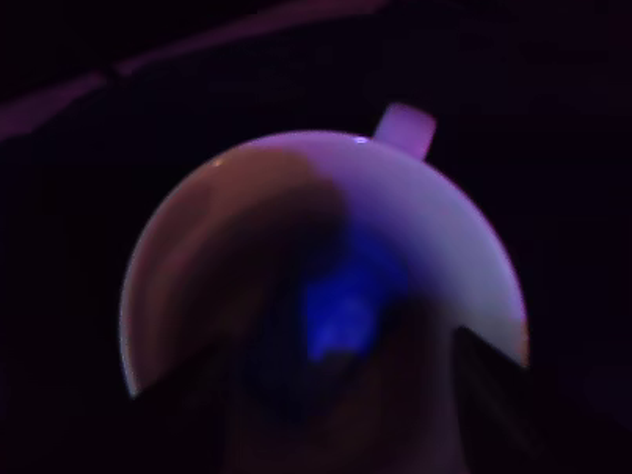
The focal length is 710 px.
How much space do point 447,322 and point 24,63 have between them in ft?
0.54

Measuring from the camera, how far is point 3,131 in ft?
0.74

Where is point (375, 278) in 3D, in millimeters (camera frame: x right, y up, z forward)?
(16, -11, 188)

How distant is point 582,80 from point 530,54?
0.84 inches

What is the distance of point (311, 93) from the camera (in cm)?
24.4

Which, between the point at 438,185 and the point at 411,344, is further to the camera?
the point at 411,344

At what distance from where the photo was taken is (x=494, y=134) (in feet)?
0.81

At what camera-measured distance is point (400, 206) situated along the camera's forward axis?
0.17 metres

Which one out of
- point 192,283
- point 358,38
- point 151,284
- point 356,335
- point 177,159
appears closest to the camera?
point 151,284

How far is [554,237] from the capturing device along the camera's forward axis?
0.24 m

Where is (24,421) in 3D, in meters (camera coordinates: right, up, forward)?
(-0.080, -0.050, 0.197)

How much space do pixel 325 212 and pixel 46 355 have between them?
0.298 feet

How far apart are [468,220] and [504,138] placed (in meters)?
0.10

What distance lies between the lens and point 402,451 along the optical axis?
0.16 m

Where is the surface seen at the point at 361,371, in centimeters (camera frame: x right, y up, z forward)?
(1.2, -3.5, 18.6)

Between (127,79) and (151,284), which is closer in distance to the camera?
(151,284)

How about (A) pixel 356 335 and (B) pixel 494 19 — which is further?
(B) pixel 494 19

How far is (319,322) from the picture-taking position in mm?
189

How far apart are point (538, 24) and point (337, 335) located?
152mm

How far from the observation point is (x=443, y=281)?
6.68 inches

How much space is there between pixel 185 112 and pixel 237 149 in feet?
0.30

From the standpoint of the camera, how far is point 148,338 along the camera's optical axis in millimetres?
144

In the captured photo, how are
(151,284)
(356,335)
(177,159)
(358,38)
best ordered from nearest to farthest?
1. (151,284)
2. (356,335)
3. (177,159)
4. (358,38)
